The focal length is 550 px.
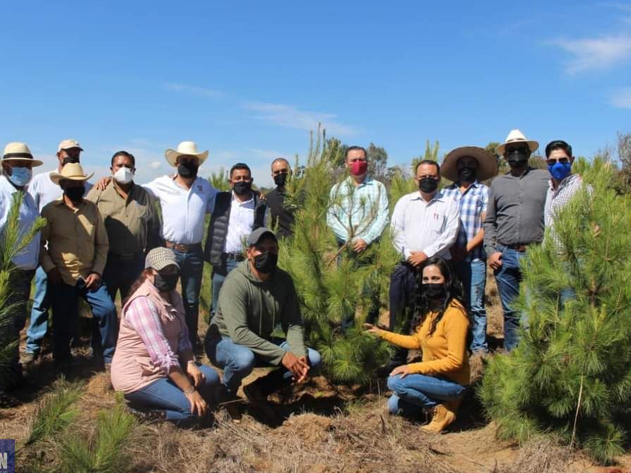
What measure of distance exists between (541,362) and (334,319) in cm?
157

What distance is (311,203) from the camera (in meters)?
4.17

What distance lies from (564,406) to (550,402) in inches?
3.3

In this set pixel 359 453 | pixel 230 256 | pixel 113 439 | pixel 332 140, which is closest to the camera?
pixel 113 439

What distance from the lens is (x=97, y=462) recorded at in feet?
7.67

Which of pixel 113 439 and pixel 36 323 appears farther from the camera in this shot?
pixel 36 323

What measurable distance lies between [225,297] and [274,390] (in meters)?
0.89

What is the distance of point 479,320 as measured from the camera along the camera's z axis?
537 cm

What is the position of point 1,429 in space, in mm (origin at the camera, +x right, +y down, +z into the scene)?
(-1961, 1208, 3365)

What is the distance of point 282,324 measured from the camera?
420cm

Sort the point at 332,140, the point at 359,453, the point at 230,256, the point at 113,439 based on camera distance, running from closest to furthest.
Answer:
the point at 113,439 < the point at 359,453 < the point at 332,140 < the point at 230,256

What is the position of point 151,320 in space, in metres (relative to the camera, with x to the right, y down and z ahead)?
(-1.06, 0.54, 3.52)

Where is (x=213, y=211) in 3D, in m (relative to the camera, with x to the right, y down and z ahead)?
(-0.95, -0.23, 5.10)

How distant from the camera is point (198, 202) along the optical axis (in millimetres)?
5001

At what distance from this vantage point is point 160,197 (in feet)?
16.3

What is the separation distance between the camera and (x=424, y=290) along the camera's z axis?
4.04 m

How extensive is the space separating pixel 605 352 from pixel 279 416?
87.9 inches

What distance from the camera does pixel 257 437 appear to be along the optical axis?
3567mm

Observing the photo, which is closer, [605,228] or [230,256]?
[605,228]

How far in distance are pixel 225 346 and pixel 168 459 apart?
3.09 feet

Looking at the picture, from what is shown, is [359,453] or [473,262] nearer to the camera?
[359,453]

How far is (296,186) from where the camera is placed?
427cm

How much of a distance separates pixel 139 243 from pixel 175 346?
137cm
